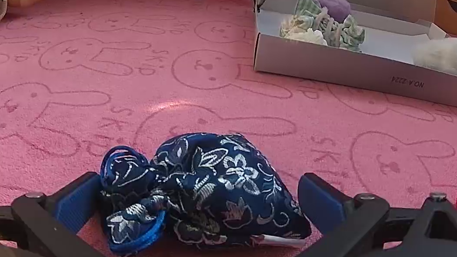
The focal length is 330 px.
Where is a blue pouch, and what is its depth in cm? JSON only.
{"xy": [201, 193], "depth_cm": 11.8}
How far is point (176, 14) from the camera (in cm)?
42.1
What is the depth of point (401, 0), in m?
0.438
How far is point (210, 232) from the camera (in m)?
0.119
